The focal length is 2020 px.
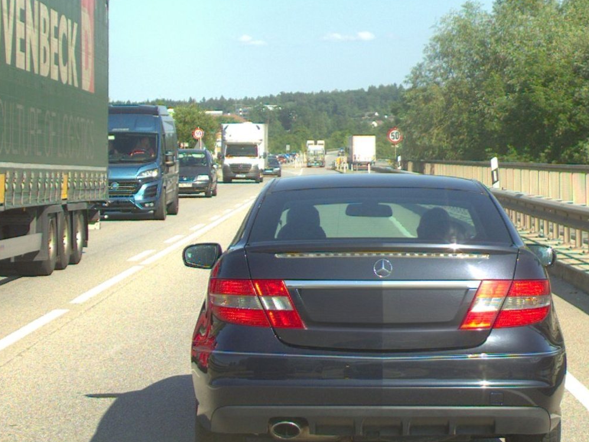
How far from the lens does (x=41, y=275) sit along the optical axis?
24.5 metres

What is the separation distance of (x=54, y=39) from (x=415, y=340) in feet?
49.4

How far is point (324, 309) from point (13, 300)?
40.2 ft

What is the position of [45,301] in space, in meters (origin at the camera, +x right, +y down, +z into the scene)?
(-2.48, 0.79, 20.28)

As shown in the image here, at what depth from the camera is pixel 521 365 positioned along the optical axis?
26.7 ft

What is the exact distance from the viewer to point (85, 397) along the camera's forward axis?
12.5 metres

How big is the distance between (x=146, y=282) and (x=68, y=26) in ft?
10.6

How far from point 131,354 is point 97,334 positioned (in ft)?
5.38

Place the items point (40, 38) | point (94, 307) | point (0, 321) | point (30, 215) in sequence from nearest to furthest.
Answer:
point (0, 321) < point (94, 307) < point (40, 38) < point (30, 215)

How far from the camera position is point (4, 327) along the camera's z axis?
17.3 metres

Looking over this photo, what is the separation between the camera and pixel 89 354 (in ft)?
49.3

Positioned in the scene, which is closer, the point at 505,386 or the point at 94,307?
the point at 505,386

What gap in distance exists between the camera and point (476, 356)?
8199 mm

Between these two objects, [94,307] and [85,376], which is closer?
[85,376]

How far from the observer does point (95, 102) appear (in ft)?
86.7

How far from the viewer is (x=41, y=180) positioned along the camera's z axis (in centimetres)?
2214

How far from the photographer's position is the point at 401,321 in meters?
8.18

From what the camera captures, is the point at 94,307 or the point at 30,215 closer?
the point at 94,307

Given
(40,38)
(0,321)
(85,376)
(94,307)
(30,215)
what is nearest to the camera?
(85,376)

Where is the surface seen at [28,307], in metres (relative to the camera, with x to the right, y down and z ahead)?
(-2.52, 0.81, 19.31)

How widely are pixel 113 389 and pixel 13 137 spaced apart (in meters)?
7.67

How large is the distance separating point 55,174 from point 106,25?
5.40 m

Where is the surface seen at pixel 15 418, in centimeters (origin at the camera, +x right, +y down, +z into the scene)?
(-158, 111, 1159)
